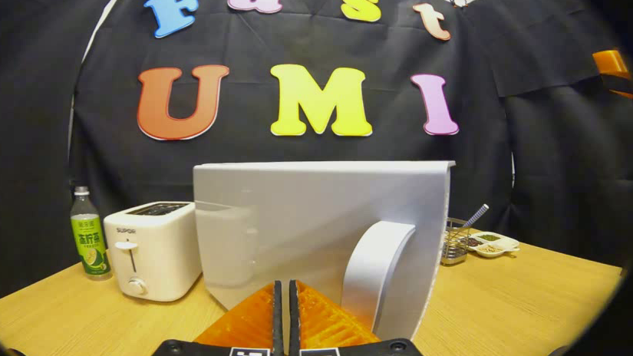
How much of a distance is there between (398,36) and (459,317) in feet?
3.647

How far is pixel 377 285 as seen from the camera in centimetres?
11.3

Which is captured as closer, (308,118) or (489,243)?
(489,243)

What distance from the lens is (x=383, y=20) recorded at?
0.850m

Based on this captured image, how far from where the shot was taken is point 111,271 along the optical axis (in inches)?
12.34

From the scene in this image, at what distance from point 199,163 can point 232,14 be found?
67.2 cm

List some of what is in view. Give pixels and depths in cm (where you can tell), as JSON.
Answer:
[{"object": "microwave door", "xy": [311, 228]}, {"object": "wooden table", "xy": [511, 312]}, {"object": "dish", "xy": [493, 243], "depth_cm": 49.3}, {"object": "white toaster", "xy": [150, 249], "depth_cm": 27.3}, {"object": "small metal basket", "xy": [457, 243], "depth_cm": 49.0}, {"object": "green-labelled bottle", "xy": [88, 234], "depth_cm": 27.1}]

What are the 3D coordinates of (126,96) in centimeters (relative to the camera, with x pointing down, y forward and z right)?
(-31.5, 59.3, -62.3)

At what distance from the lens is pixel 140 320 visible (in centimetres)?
21.9

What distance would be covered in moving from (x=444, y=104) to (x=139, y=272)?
1.128 metres

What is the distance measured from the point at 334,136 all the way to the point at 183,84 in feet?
1.774

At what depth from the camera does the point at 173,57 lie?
65.0 centimetres

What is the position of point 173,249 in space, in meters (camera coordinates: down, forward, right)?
(0.123, 0.306, -0.211)

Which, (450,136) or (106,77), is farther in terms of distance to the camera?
(450,136)

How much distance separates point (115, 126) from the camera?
0.578 m

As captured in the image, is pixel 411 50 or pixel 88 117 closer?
pixel 88 117

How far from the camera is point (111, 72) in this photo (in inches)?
22.39

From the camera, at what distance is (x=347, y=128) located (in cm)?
80.6
